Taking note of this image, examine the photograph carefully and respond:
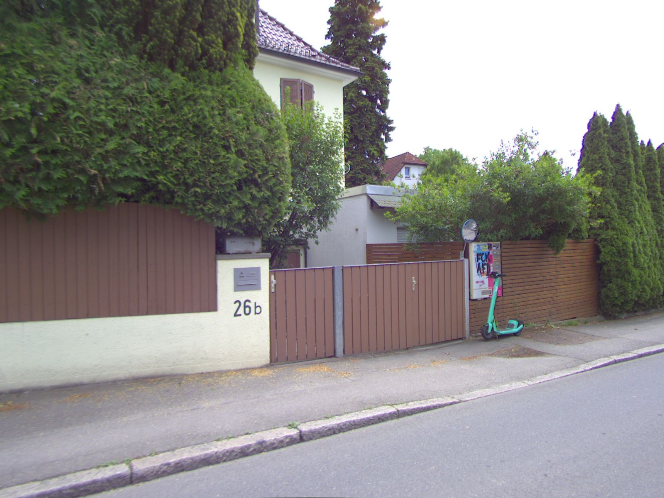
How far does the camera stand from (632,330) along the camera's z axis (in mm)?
8578

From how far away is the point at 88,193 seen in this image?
4.05 metres

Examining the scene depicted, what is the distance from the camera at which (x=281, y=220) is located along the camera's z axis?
7.11m

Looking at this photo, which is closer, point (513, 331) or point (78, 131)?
point (78, 131)

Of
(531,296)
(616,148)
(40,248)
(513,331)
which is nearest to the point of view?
(40,248)

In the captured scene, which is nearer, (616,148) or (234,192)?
(234,192)

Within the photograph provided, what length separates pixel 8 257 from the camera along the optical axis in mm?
3868

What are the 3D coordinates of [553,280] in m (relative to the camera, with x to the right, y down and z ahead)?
(4.98, 0.68, 9.48)

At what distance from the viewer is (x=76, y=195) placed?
3.93 meters

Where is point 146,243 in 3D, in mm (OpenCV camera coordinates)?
(-2110, -62, 4547)

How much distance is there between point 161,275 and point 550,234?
25.9ft

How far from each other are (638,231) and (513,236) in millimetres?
4691

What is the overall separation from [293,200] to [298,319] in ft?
8.15

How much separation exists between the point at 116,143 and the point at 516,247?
7759 mm

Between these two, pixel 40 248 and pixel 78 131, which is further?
pixel 40 248

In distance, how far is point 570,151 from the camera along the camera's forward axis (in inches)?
353

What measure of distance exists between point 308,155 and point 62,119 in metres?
4.69

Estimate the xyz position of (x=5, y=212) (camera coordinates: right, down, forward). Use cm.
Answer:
(-321, -34, 386)

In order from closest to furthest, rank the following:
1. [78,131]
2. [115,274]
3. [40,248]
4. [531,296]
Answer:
[78,131], [40,248], [115,274], [531,296]

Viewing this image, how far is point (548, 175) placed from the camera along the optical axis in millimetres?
8106

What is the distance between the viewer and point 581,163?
10.6 metres

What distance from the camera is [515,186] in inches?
326

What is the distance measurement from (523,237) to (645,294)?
17.7 ft
